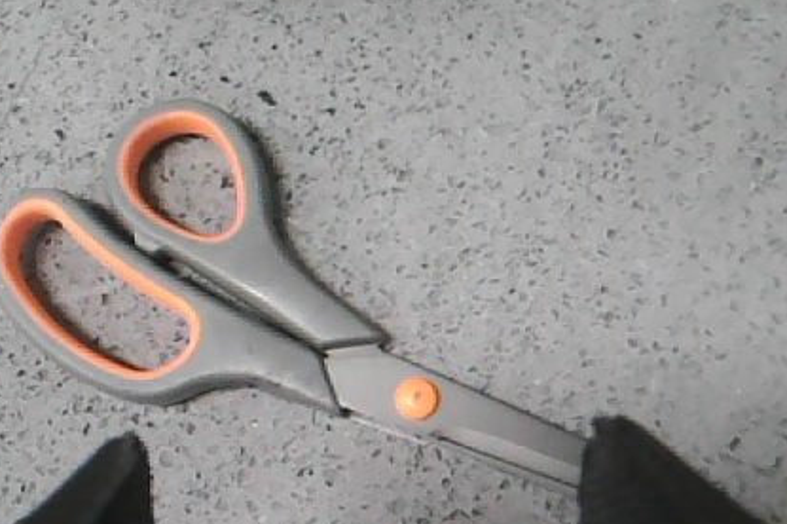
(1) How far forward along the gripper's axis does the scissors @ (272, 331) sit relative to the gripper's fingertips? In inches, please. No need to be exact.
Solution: 4 inches
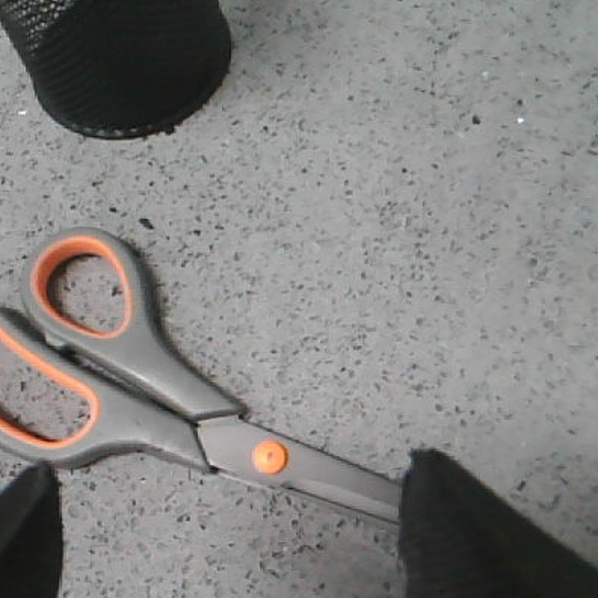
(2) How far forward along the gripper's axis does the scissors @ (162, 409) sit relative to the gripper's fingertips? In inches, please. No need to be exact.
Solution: 4 inches
